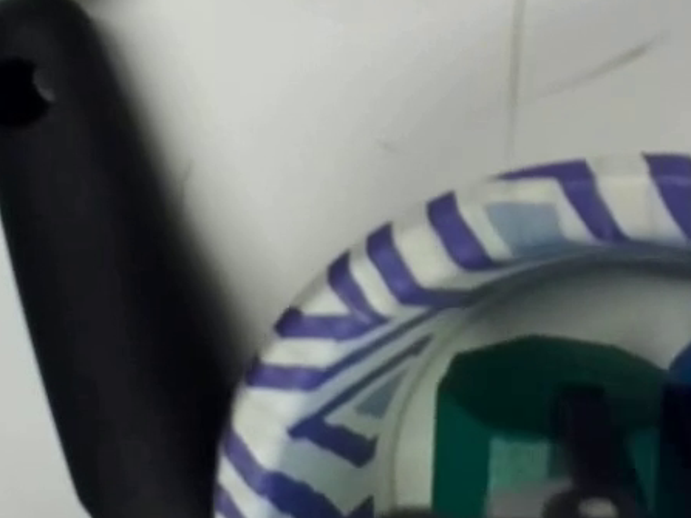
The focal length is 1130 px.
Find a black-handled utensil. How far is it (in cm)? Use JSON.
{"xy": [127, 337], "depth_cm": 20.2}
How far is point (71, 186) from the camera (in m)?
0.199
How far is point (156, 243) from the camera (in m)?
0.203
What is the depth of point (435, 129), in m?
0.202
